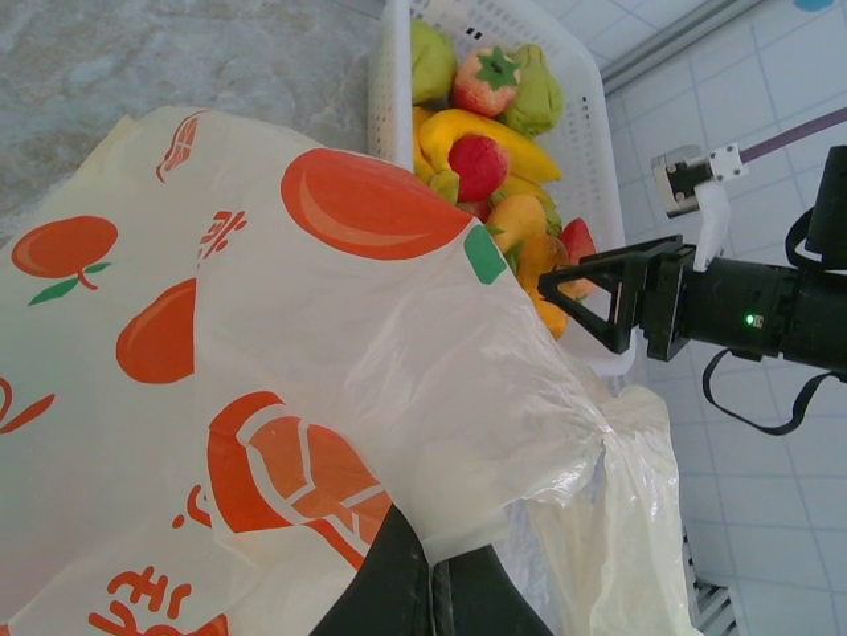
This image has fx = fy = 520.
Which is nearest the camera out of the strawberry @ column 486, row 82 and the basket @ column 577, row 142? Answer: strawberry
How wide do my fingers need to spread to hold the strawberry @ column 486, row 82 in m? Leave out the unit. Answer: 0.052
